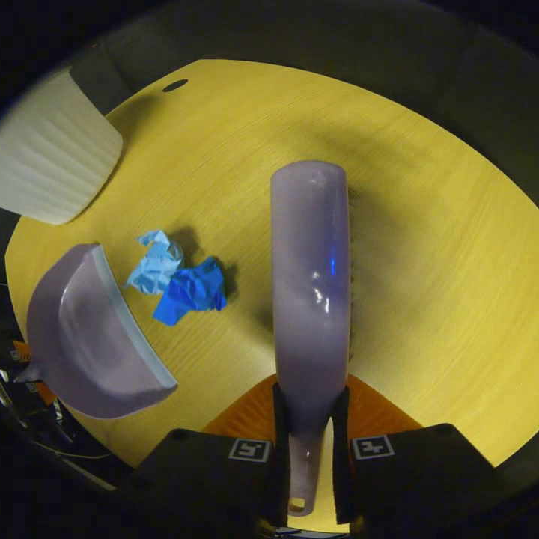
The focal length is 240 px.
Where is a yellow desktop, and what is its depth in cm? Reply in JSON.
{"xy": [457, 262], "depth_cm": 19.6}
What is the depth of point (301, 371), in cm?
10.3
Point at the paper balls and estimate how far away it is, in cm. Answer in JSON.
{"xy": [177, 281], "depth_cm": 17.3}
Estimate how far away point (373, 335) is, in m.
0.19
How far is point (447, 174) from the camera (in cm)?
21.1
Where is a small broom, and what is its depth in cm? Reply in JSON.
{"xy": [311, 284], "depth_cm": 9.8}
